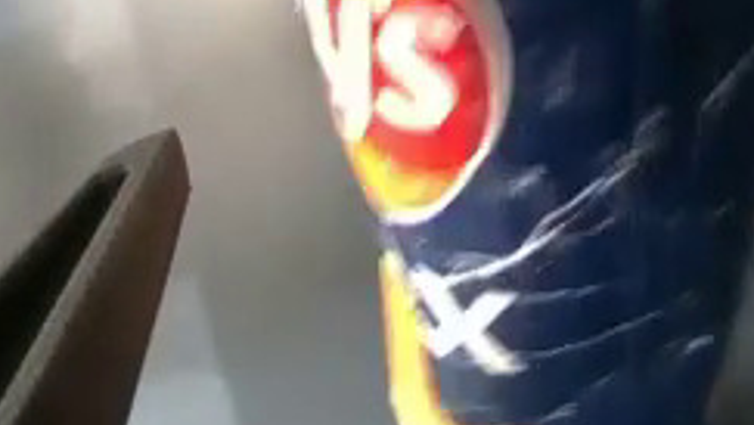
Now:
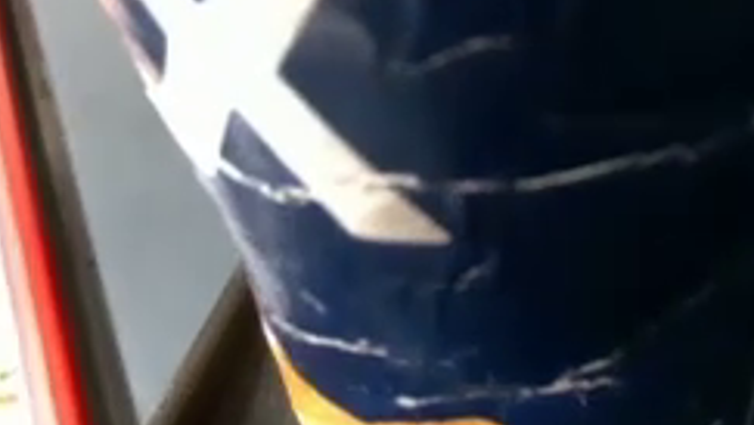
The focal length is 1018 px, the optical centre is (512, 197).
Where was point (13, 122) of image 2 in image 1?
out of view
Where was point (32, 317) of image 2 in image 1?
out of view
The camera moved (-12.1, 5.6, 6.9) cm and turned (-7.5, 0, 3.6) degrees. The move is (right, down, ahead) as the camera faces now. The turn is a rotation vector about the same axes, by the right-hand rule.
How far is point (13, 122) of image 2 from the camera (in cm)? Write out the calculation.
Same point in image 1: out of view, so can't triangulate
Depth by eye ≈ 21.0 cm
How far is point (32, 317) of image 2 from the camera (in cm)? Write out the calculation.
Same point in image 1: out of view, so can't triangulate
Depth by eye ≈ 18.2 cm
